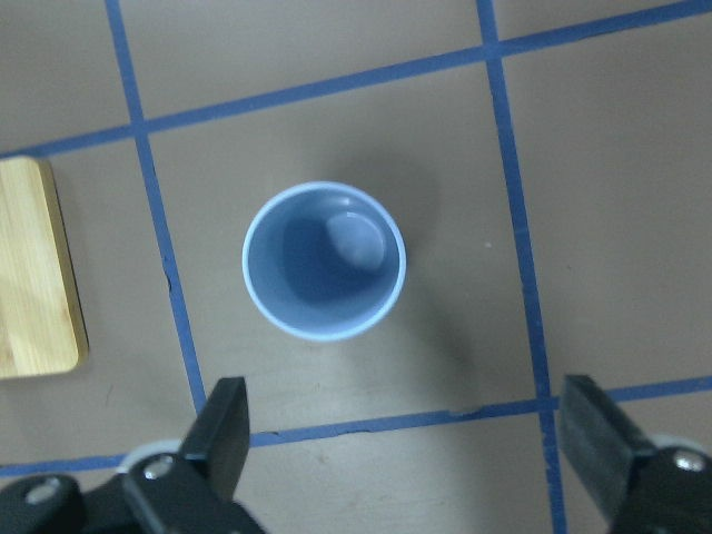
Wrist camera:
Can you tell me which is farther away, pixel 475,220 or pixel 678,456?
Pixel 475,220
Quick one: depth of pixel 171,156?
35.5 cm
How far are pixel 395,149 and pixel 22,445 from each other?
35.8 cm
